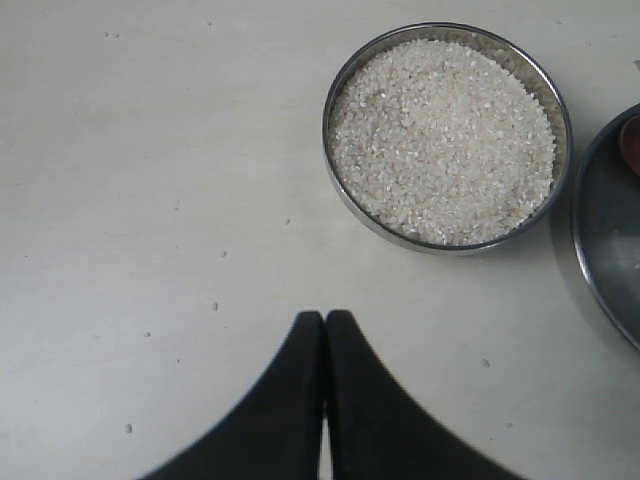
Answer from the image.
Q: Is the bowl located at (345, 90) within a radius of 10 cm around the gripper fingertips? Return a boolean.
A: false
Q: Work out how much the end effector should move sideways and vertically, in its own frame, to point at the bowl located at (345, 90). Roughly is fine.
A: right: 0.01 m, up: 0.04 m
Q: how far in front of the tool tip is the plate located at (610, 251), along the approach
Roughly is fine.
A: 0.19 m
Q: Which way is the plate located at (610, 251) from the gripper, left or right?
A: right
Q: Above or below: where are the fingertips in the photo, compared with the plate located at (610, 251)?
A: below
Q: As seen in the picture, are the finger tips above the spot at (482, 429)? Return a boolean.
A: true
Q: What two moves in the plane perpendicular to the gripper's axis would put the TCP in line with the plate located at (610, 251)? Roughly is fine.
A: right: 0.18 m, down: 0.06 m
